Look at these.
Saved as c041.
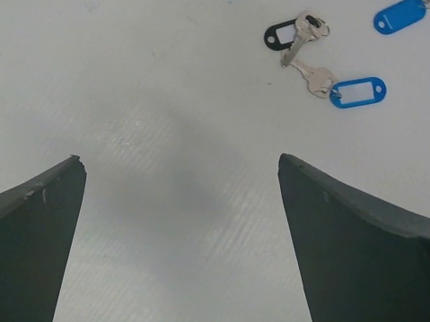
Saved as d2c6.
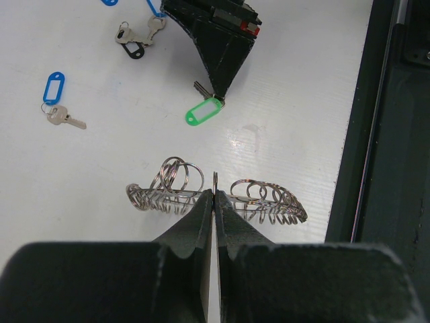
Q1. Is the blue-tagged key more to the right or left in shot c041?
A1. right

